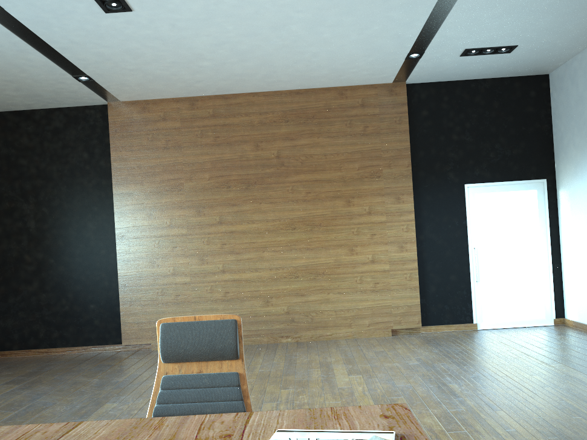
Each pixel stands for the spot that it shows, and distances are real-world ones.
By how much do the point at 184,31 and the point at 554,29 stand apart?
4187 millimetres

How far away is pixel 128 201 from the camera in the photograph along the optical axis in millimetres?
7955

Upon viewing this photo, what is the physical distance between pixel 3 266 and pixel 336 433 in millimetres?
7797

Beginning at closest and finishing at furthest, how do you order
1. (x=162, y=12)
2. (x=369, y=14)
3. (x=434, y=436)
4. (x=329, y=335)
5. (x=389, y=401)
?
1. (x=434, y=436)
2. (x=389, y=401)
3. (x=162, y=12)
4. (x=369, y=14)
5. (x=329, y=335)

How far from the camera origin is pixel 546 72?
793 cm

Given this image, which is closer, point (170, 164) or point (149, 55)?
point (149, 55)

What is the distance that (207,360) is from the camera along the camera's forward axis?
2419 mm

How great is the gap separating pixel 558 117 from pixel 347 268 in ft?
12.3

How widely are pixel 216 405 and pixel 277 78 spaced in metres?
5.80

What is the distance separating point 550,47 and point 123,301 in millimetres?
6765

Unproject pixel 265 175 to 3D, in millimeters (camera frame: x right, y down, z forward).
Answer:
(-419, -653, 7935)

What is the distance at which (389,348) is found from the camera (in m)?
6.92

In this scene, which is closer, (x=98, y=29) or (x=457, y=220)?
(x=98, y=29)

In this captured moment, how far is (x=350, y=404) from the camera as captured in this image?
4.61 meters

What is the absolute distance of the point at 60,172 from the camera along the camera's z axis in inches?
319

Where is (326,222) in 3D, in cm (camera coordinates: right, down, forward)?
(48, 4, 789)

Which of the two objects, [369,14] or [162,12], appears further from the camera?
[369,14]

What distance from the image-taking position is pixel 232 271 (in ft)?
25.8

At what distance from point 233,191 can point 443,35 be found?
354cm

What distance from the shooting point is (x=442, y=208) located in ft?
26.1

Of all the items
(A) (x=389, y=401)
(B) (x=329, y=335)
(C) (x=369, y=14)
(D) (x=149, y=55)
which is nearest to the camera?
(A) (x=389, y=401)

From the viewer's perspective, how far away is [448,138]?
8.02 metres

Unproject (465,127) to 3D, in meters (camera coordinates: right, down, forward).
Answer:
(2.55, -1.37, 8.02)
